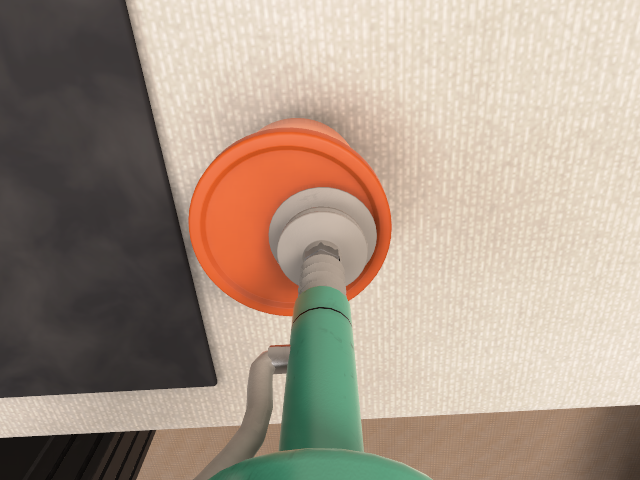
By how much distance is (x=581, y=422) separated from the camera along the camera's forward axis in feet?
4.41

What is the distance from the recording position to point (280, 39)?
213mm

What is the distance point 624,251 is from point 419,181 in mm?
136

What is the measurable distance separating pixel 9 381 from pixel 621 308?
41.8 cm

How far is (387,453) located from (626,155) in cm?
138.6

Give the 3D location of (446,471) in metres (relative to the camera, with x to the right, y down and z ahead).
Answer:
(0.421, 0.770, 1.449)

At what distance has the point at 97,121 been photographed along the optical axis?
0.23 m

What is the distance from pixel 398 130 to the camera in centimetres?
23.3

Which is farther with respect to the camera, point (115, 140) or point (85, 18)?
point (115, 140)

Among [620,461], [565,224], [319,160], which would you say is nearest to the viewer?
[319,160]

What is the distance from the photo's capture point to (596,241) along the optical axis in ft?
0.86

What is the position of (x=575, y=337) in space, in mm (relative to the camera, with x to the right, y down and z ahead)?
(173, 66, 294)

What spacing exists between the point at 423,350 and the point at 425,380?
0.03 m

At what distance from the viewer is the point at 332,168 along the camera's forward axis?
17.0 cm

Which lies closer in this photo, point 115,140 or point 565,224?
point 115,140

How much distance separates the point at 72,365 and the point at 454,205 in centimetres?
27.3

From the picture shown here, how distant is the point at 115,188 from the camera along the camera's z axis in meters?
0.24

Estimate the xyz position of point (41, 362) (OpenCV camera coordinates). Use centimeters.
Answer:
(-19.0, 8.4, 29.8)

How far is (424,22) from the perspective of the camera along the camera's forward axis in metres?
0.21

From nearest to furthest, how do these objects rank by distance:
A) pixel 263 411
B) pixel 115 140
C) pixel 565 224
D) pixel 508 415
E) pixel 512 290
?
pixel 263 411 < pixel 115 140 < pixel 565 224 < pixel 512 290 < pixel 508 415

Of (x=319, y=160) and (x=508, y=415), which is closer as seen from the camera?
(x=319, y=160)

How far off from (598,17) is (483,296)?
0.16 m

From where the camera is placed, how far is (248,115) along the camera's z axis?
0.752ft
